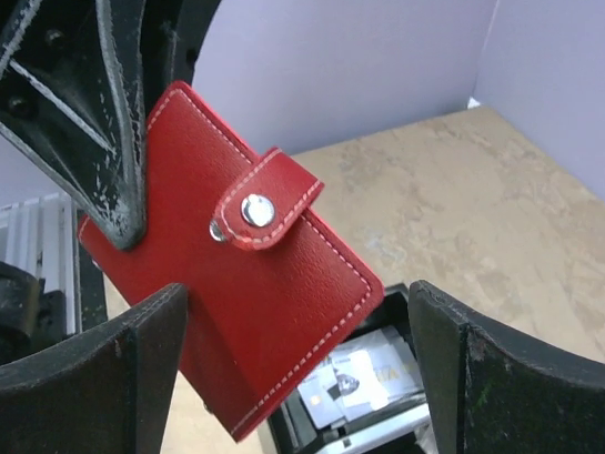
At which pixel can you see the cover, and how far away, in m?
(249,303), 0.138 m

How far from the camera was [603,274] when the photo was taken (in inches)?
21.49

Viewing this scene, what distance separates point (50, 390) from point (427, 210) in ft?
2.009

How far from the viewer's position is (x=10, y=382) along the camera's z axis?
63 mm

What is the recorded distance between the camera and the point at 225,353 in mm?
141

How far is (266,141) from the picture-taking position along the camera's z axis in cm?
73.9

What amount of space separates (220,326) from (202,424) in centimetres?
35.3

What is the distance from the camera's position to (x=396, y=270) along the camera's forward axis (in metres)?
0.564

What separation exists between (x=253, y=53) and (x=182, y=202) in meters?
0.540

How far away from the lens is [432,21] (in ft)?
2.318

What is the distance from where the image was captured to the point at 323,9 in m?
0.627

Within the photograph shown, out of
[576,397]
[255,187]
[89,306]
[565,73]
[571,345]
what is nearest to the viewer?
[576,397]

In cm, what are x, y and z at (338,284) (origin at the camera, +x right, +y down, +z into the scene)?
(1.0, 1.7, 12.7)

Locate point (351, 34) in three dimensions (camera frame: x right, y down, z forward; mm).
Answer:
(74, -291, 669)

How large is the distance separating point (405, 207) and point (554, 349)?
0.566 meters

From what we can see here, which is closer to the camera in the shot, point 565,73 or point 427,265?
point 427,265

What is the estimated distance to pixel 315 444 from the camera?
361mm

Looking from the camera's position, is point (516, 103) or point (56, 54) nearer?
point (56, 54)
